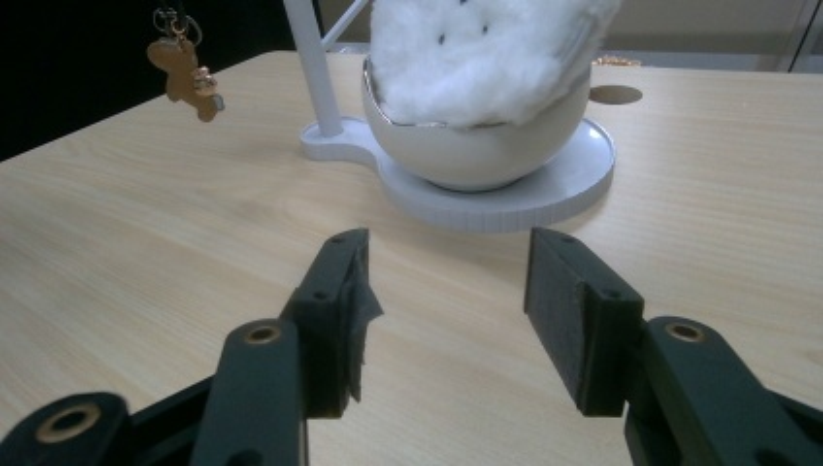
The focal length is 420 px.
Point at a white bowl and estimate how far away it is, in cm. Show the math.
Position in the image: (478, 158)
Endpoints: (367, 121), (569, 136)
Size in pixels = sqrt((569 - 367)**2 + (136 - 121)**2) = 203 px
True size ~ 11.5 cm
Distance = focal length * true size / size in pixels = 420 * 11.5 / 203 = 23.8 cm
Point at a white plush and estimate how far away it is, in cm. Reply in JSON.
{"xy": [478, 61], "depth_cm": 20.7}
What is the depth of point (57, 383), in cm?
20.6
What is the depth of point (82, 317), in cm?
24.1
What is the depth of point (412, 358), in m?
0.19
